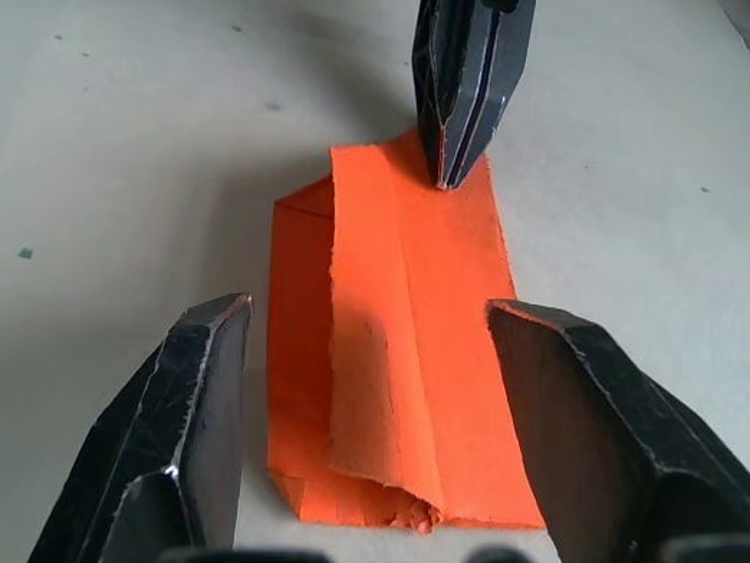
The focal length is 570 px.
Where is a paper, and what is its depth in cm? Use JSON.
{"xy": [390, 422], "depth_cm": 12.0}
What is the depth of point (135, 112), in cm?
15.0
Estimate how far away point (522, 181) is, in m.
0.192
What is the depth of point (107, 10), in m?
0.167
